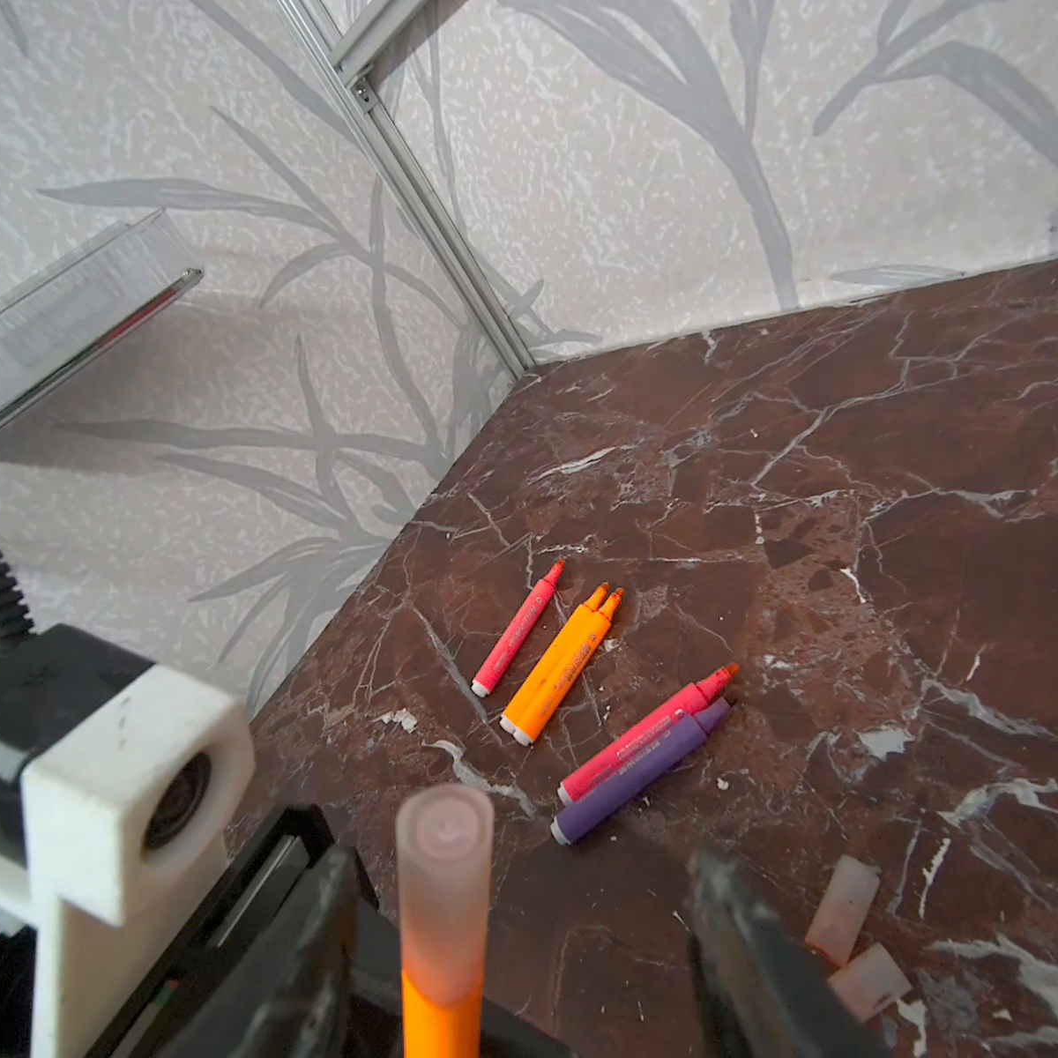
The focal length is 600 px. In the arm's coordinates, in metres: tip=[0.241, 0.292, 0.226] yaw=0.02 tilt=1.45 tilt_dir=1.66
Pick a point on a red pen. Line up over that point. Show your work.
Red pen: pixel (520, 629)
Spot straight below the gripper: (508, 874)
Gap right in the picture ≈ -0.114 m (measured parallel to the ground, though from here the point appears right of the landing spot)
Gap up in the picture ≈ 0.291 m
Picture right, in the arm's axes = (cos(yaw), sin(yaw)) = (cos(0.02), sin(0.02)) = (1.000, 0.020)
Picture up, in the arm's axes = (-sin(yaw), cos(yaw)) = (-0.020, 1.000)
Move = gap right × picture right + gap up × picture up = -0.114 × (1.000, 0.020) + 0.291 × (-0.020, 1.000) = (-0.120, 0.289) m
Target = tip + move = (0.241, 0.292) + (-0.120, 0.289) = (0.121, 0.581) m
Distance to move = √((-0.120)² + 0.289²) = 0.313 m
Already lined up (within 0.02 m)? 0.313 ≥ 0.02, so no
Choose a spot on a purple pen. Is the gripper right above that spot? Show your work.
Purple pen: pixel (637, 774)
Spot straight below the gripper: (508, 874)
Gap right in the picture ≈ -0.045 m (measured parallel to the ground, though from here the point appears right of the landing spot)
Gap up in the picture ≈ 0.147 m
Picture right, in the arm's axes = (cos(yaw), sin(yaw)) = (cos(0.02), sin(0.02)) = (1.000, 0.020)
Picture up, in the arm's axes = (-sin(yaw), cos(yaw)) = (-0.020, 1.000)
Move = gap right × picture right + gap up × picture up = -0.045 × (1.000, 0.020) + 0.147 × (-0.020, 1.000) = (-0.048, 0.146) m
Target = tip + move = (0.241, 0.292) + (-0.048, 0.146) = (0.193, 0.438) m
Distance to move = √((-0.048)² + 0.146²) = 0.154 m
Lined up (within 0.02 m)? 0.154 ≥ 0.02, so no
